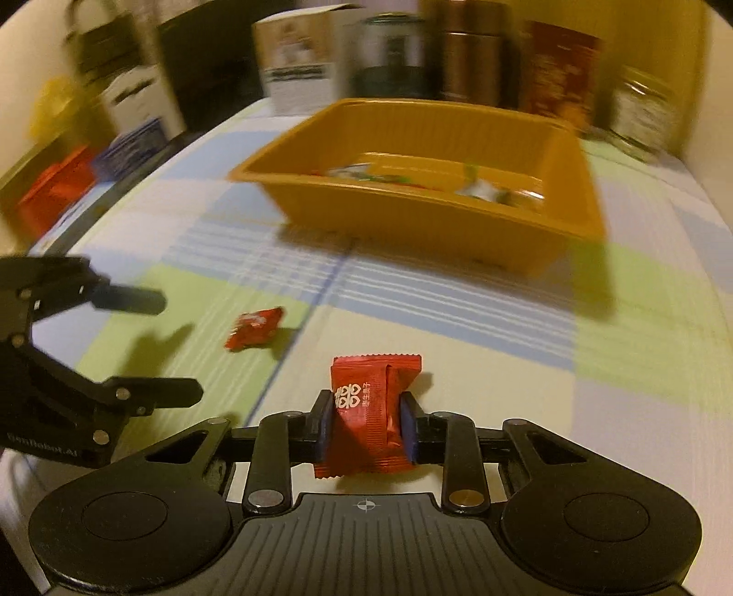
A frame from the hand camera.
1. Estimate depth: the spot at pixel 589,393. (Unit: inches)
roughly 6.5 in
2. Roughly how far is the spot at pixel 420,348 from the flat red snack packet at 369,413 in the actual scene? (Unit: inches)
roughly 3.1 in
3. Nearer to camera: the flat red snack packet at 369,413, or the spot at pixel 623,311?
the flat red snack packet at 369,413
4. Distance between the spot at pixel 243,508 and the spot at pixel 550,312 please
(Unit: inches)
roughly 8.3 in
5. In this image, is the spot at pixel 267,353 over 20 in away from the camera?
no
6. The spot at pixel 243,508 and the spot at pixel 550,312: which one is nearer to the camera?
the spot at pixel 243,508
